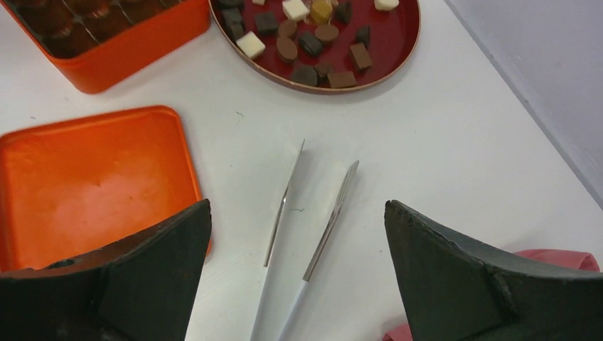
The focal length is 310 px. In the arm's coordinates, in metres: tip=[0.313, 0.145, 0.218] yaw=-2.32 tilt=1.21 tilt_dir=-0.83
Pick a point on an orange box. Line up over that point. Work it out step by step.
Orange box: pixel (107, 63)
Going straight down, the gripper lands at: (262, 241)
Offset right in the picture ≈ -0.173 m
Offset up in the picture ≈ 0.179 m
Picture right, in the arm's axes = (cos(yaw), sin(yaw)) = (cos(-2.32), sin(-2.32)) = (-0.681, -0.732)
Picture up, in the arm's axes = (-sin(yaw), cos(yaw)) = (0.732, -0.681)
Move = offset right × picture right + offset up × picture up = -0.173 × (-0.681, -0.732) + 0.179 × (0.732, -0.681) = (0.249, 0.005) m
New position = tip + move = (0.313, 0.145) + (0.249, 0.005) = (0.562, 0.150) m
Distance to move = √(0.249² + 0.005²) = 0.249 m
Lined up before moving (within 0.02 m)? 0.249 ≥ 0.02, so no
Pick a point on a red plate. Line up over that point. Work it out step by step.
Red plate: pixel (396, 24)
Going straight down, the gripper lands at: (262, 241)
Offset right in the picture ≈ 0.186 m
Offset up in the picture ≈ 0.318 m
Picture right, in the arm's axes = (cos(yaw), sin(yaw)) = (cos(-2.32), sin(-2.32)) = (-0.681, -0.732)
Picture up, in the arm's axes = (-sin(yaw), cos(yaw)) = (0.732, -0.681)
Move = offset right × picture right + offset up × picture up = 0.186 × (-0.681, -0.732) + 0.318 × (0.732, -0.681) = (0.106, -0.353) m
New position = tip + move = (0.313, 0.145) + (0.106, -0.353) = (0.419, -0.208) m
Distance to move = √(0.106² + (-0.353)²) = 0.369 m
Lined up before moving (within 0.02 m)? 0.369 ≥ 0.02, so no
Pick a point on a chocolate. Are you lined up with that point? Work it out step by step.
Chocolate: pixel (358, 53)
Going straight down, the gripper lands at: (262, 241)
Offset right in the picture ≈ 0.118 m
Offset up in the picture ≈ 0.246 m
Picture right, in the arm's axes = (cos(yaw), sin(yaw)) = (cos(-2.32), sin(-2.32)) = (-0.681, -0.732)
Picture up, in the arm's axes = (-sin(yaw), cos(yaw)) = (0.732, -0.681)
Move = offset right × picture right + offset up × picture up = 0.118 × (-0.681, -0.732) + 0.246 × (0.732, -0.681) = (0.100, -0.254) m
New position = tip + move = (0.313, 0.145) + (0.100, -0.254) = (0.413, -0.109) m
Distance to move = √(0.100² + (-0.254)²) = 0.273 m
Lined up (within 0.02 m)? 0.273 ≥ 0.02, so no
